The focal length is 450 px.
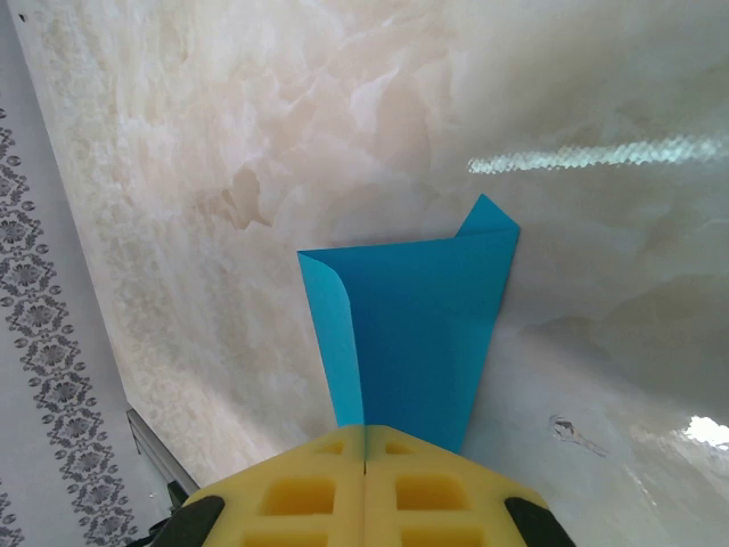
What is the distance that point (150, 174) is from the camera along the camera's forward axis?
0.296m

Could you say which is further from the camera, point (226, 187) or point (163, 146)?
point (163, 146)

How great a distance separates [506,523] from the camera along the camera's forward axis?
57 millimetres

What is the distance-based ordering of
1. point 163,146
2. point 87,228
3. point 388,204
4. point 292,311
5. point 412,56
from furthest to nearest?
point 87,228, point 163,146, point 292,311, point 388,204, point 412,56

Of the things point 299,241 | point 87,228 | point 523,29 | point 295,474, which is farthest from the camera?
point 87,228

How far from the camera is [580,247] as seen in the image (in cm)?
9.4

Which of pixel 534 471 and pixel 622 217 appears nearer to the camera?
pixel 622 217

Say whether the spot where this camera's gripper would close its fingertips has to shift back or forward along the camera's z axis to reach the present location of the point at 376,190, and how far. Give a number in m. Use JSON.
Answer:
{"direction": "forward", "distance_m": 0.043}

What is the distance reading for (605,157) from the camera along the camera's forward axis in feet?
0.280

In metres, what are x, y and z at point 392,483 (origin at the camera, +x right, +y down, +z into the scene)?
(0.004, 0.031, 0.067)

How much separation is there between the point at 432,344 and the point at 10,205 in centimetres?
68.1

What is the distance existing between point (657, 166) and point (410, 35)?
0.066 metres

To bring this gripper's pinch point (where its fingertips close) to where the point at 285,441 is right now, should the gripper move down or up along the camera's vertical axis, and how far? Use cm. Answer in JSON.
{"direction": "down", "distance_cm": 5.4}

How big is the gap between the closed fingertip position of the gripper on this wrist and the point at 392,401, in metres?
0.016

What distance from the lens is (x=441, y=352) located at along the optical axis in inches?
4.29

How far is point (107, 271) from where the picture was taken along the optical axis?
504 mm

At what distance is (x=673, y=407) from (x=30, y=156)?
0.726m

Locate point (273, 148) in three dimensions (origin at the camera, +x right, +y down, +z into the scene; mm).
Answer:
(-35, -50, 174)

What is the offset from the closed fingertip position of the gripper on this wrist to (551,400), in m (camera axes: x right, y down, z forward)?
(0.045, -0.005, 0.016)

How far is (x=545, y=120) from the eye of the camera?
0.092m

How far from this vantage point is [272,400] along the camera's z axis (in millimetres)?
242

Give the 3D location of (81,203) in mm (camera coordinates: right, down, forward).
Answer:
(-328, -87, 513)

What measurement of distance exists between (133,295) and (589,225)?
43.6 centimetres

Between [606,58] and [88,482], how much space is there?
83.9cm

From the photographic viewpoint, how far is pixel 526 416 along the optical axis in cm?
11.7

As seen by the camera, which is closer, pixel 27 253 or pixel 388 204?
pixel 388 204

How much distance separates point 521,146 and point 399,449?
0.068 meters
